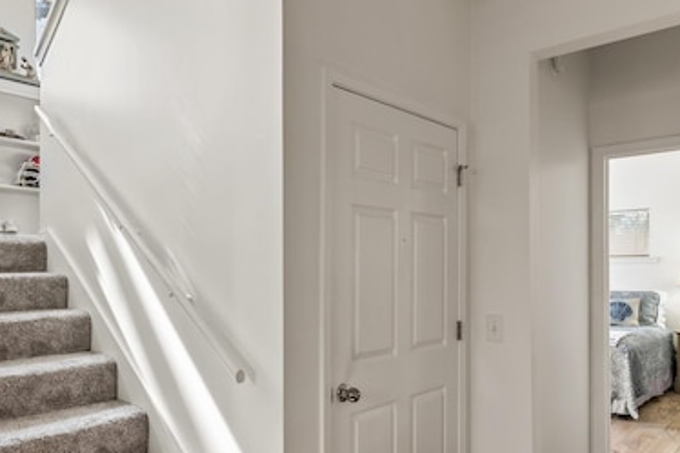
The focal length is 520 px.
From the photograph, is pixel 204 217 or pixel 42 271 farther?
pixel 42 271

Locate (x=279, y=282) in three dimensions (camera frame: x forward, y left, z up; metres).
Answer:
(1.70, 0.21, -0.19)

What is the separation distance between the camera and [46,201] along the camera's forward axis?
2992 mm

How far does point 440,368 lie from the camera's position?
8.22ft

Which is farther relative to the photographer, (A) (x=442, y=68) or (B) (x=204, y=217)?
(A) (x=442, y=68)

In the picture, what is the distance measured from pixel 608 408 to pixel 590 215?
125 cm

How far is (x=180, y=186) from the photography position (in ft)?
6.97

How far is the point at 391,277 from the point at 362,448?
713mm

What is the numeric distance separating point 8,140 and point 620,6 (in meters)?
4.19

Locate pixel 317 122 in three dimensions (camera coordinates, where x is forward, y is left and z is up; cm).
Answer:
(191, 9, 37)

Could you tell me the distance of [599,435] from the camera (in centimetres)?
332

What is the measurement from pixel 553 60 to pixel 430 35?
2.83 ft

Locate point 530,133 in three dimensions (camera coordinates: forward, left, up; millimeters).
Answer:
(2648, -904, 436)

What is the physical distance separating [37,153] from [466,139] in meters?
3.65

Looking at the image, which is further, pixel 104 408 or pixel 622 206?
pixel 622 206

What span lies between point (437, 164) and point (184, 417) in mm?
1622

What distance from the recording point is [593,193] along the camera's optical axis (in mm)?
3464

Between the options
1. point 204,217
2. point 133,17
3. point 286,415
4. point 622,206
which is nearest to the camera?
point 286,415

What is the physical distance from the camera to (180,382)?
200 cm

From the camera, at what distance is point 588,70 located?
349 centimetres

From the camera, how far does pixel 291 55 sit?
180 centimetres

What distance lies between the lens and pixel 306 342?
5.87 feet

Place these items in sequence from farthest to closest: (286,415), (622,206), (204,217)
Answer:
(622,206) > (204,217) > (286,415)
